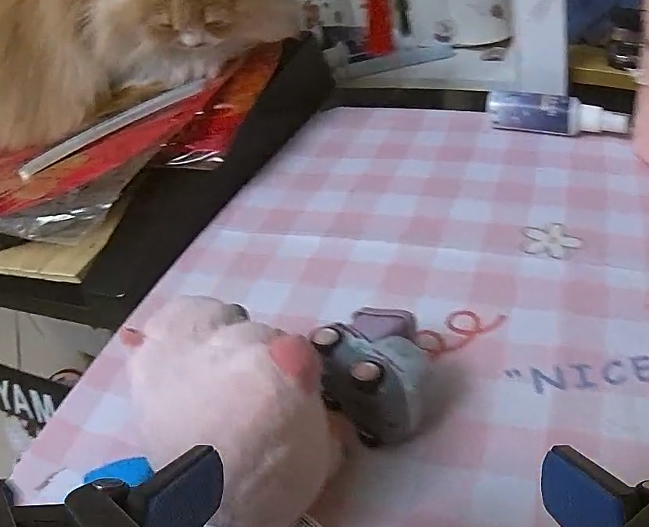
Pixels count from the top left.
Can you tell if pixel (209, 357) is closer to the camera than the spray bottle at (547, 111)? (Y/N)
Y
Please determine how far apart the spray bottle at (547, 111) and the plush at (237, 414) are.
37.1 cm
What's the depth of the grey toy at (384, 379) in this frame?
23.5 cm
Pick the nearer of pixel (238, 145) and the plush at (237, 414).
the plush at (237, 414)
need distance the grey toy at (384, 379) to pixel (130, 44)
37.7 cm
Please determine how far apart pixel (238, 145) and pixel (612, 199) are.
29.1 cm
how far away is pixel (125, 79) from the camera in this shot
48.6 cm
